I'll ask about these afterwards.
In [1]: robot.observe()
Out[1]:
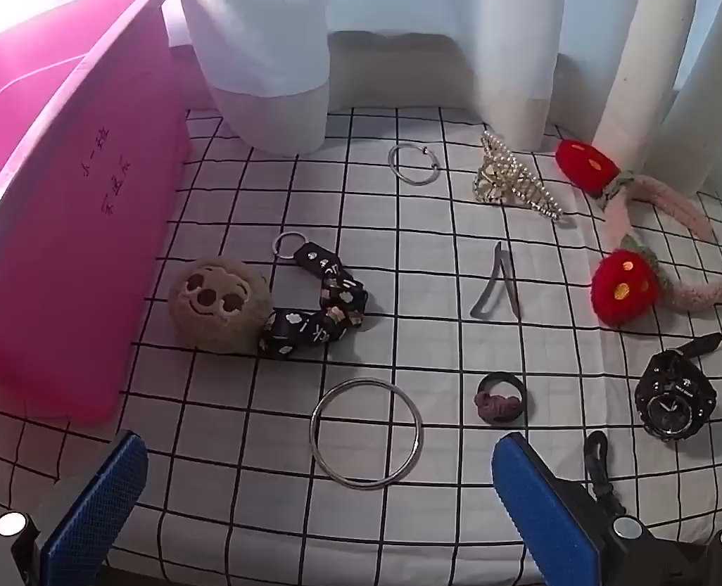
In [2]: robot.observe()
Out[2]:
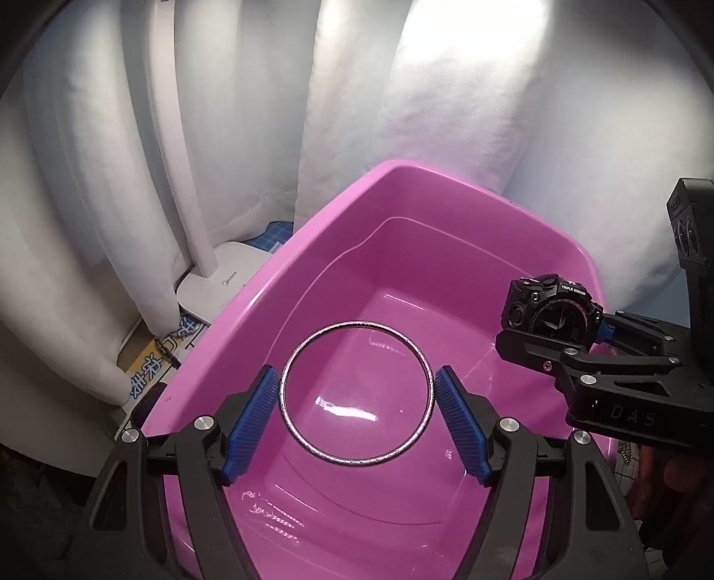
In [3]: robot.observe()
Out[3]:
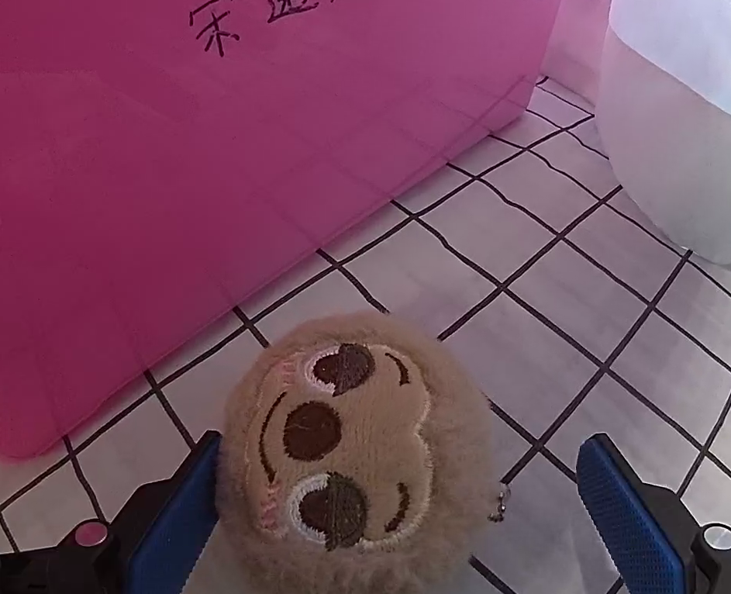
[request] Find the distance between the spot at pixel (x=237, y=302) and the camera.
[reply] Its depth is about 16.0 centimetres.
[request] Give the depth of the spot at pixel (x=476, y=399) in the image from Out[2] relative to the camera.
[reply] That's 8.7 centimetres.
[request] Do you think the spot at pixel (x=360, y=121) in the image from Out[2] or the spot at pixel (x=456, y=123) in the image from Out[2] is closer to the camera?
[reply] The spot at pixel (x=456, y=123) in the image from Out[2] is in front.
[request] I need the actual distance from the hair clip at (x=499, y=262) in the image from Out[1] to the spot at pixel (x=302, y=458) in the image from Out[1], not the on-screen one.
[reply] Estimated: 21.1 centimetres.
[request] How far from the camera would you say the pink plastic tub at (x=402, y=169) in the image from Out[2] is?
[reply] 25.2 centimetres or so.
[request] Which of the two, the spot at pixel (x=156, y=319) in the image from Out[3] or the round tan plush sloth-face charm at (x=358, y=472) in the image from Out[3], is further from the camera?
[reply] The spot at pixel (x=156, y=319) in the image from Out[3], by depth.
